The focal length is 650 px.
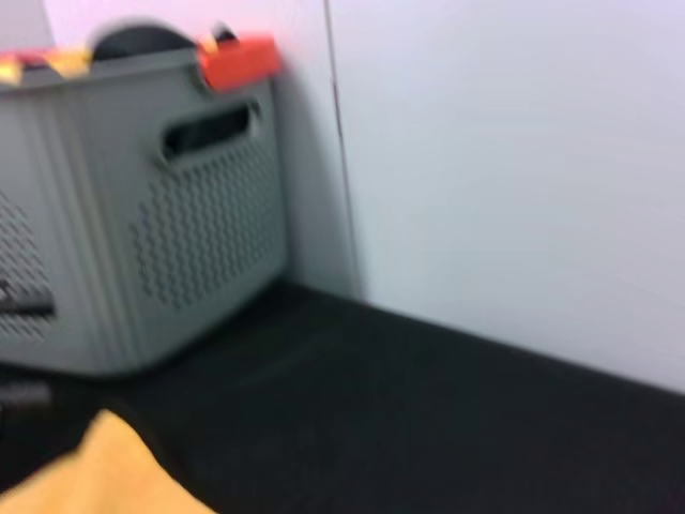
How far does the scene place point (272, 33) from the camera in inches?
21.07

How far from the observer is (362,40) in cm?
48.5

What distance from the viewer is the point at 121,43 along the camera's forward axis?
440mm

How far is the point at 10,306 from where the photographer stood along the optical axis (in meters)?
0.423

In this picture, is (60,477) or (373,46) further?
(373,46)

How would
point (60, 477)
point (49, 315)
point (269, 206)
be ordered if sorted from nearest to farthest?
1. point (60, 477)
2. point (49, 315)
3. point (269, 206)

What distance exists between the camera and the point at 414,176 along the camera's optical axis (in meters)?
0.502

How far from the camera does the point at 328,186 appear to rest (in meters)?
0.560

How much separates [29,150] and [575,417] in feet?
1.114

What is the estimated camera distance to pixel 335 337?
476 millimetres

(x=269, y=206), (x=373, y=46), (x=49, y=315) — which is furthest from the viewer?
(x=269, y=206)

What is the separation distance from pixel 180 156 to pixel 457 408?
0.241 metres

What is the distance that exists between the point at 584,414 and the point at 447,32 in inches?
10.27

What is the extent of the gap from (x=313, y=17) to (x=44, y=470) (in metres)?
0.364

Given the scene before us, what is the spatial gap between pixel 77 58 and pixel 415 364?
34.4 centimetres

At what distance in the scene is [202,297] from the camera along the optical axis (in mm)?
478

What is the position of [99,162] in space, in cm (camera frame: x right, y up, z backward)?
(-14.5, 5.6, -37.7)

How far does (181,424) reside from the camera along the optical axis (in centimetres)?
38.8

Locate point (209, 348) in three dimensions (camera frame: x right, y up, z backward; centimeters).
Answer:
(-10.2, -6.5, -47.2)

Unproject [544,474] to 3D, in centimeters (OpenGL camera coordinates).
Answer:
(9.8, -10.8, -32.8)

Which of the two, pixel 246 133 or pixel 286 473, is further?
pixel 246 133

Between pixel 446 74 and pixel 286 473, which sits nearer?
pixel 286 473

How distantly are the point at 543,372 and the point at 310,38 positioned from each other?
0.307 metres
